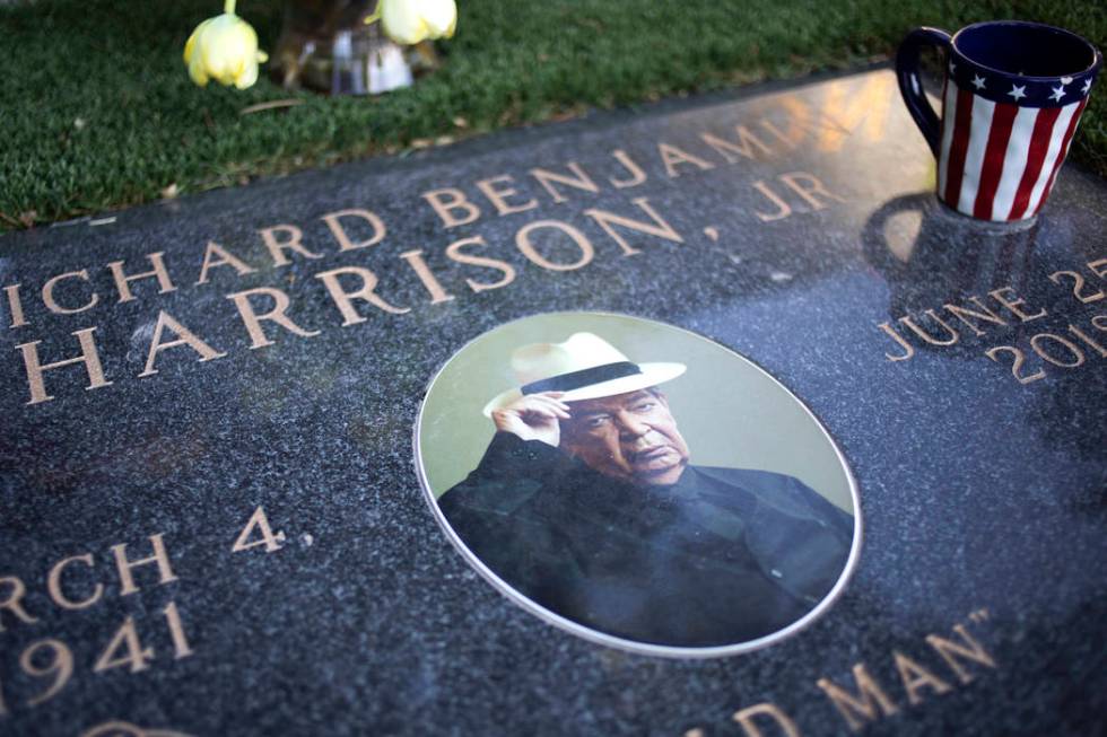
the mug handle at (914, 81) z-depth	95.2 centimetres
depth at the ceramic mug at (1000, 111)	87.5 centimetres
viewer distance to pixel (497, 379)	82.0 centimetres
sensor-to-pixel (510, 536) distance	74.5 centimetres
pixel (973, 360) camera distance	83.8 centimetres
